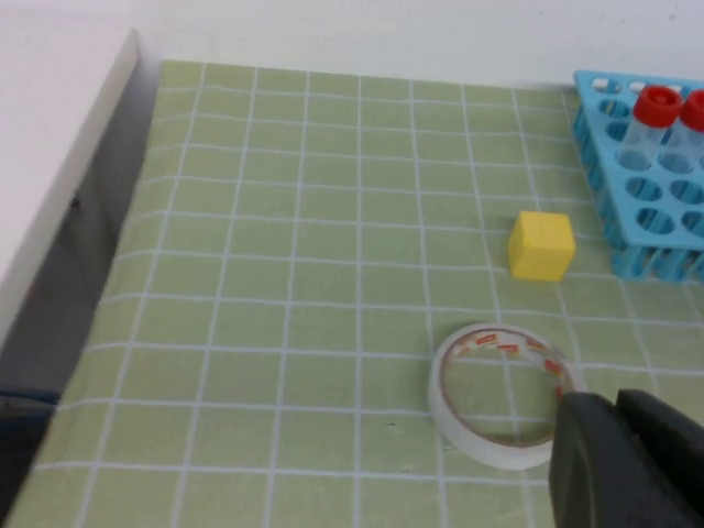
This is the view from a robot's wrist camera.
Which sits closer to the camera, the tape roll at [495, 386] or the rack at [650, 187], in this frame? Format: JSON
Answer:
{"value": "tape roll"}
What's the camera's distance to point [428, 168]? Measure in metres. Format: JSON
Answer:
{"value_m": 0.61}
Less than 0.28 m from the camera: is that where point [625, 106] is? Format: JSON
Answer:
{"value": false}
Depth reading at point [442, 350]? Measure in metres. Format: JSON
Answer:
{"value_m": 0.45}
